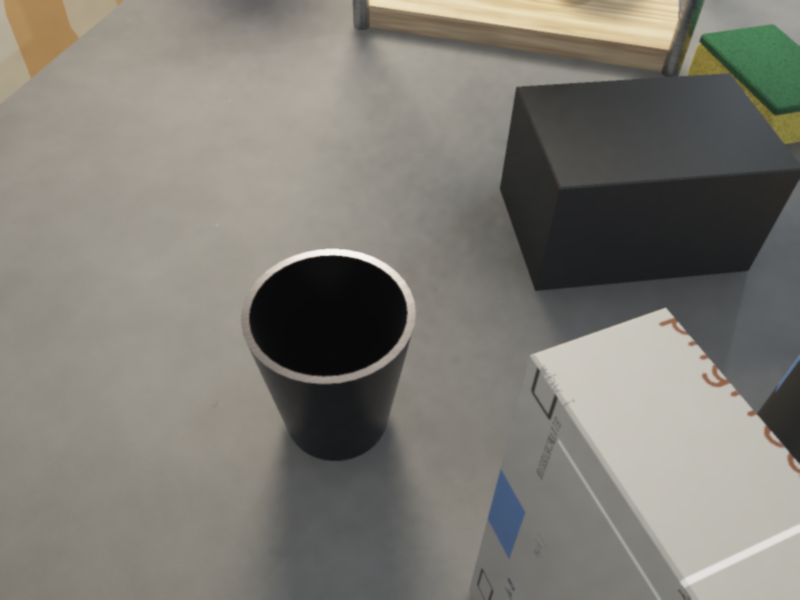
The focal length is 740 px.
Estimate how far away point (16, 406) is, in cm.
34.0
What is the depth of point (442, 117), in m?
0.494
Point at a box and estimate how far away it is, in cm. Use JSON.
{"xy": [641, 179], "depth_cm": 34.3}
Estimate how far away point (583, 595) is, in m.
0.183
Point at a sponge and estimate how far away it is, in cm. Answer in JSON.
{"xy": [758, 71], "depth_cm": 47.9}
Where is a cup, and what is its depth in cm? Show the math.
Location: (330, 337)
Edge pixels: (299, 255), (383, 433)
Size in the image = √((383 - 299)² + (433 - 255)²) = 197 px
Physical size ≈ 8.6 cm
Depth = focal length × physical size / size in the image = 740 × 8.6 / 197 = 32.3 cm
